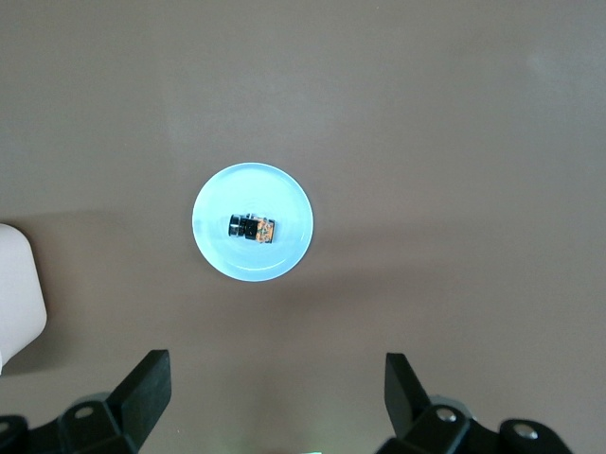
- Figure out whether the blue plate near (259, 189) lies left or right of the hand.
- Left
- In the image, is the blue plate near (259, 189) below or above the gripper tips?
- Above
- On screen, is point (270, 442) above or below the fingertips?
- Below
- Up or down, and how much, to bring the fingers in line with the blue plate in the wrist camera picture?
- Up: 7.2 cm
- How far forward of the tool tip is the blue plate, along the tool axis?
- 41.3 cm
